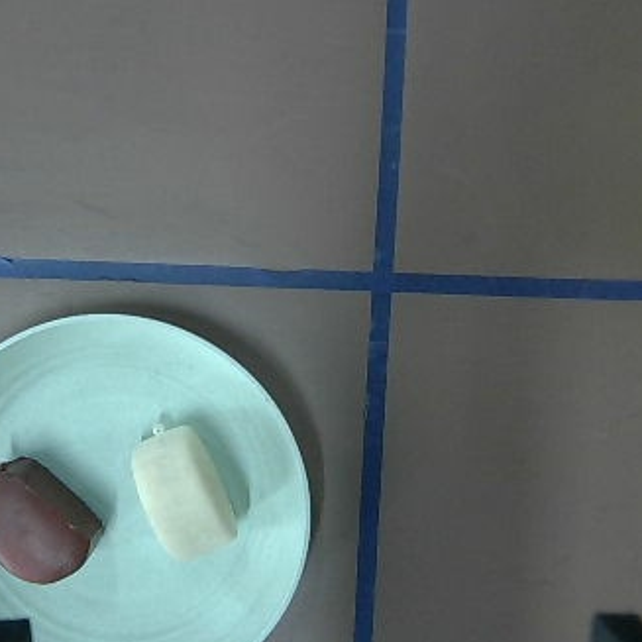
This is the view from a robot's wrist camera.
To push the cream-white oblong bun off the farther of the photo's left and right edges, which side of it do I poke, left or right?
left
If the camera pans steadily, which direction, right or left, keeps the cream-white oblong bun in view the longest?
left
